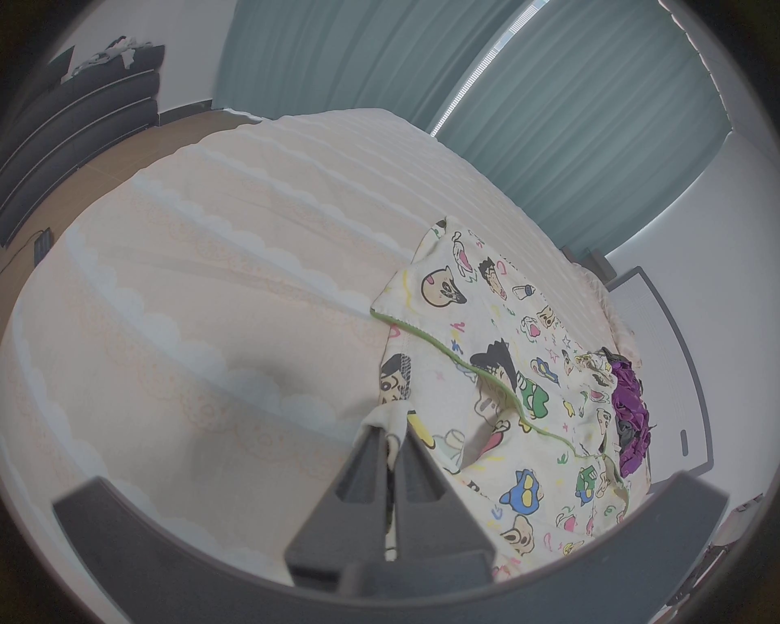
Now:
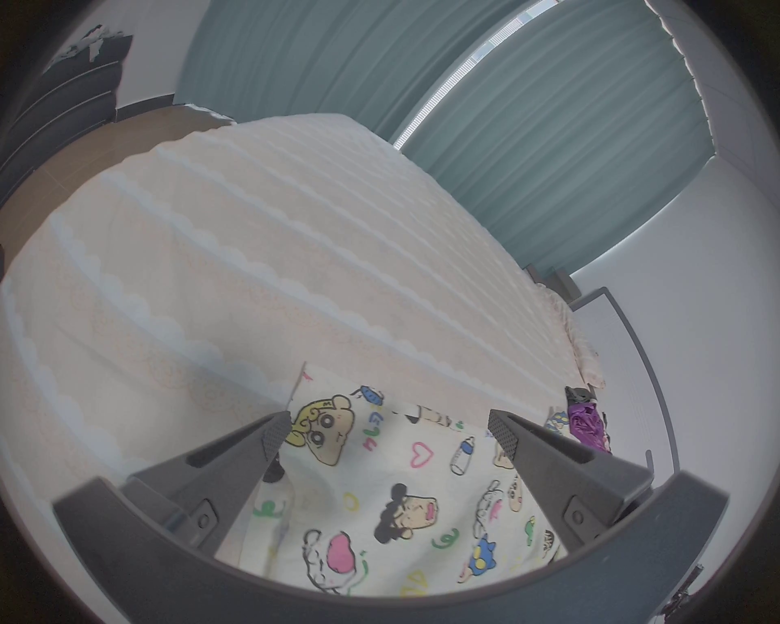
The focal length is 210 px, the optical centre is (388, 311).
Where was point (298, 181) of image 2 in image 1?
[379, 154]
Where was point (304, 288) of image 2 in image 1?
[408, 210]
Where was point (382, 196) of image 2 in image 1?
[435, 170]
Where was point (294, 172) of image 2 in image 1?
[373, 148]
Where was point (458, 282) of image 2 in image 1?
[502, 235]
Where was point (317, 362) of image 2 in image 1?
[427, 245]
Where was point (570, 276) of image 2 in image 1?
[605, 256]
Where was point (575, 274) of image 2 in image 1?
[610, 255]
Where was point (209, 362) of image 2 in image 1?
[366, 229]
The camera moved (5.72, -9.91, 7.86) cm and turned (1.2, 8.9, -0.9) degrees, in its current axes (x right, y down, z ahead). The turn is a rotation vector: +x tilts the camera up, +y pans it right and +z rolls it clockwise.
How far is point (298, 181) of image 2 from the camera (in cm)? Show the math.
Match in image 1: (379, 154)
Lens distortion: too large to triangulate
Depth ≈ 23.7 cm
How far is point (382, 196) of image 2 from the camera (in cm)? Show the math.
Match in image 1: (435, 170)
Lens distortion: too large to triangulate
Depth ≈ 36.6 cm
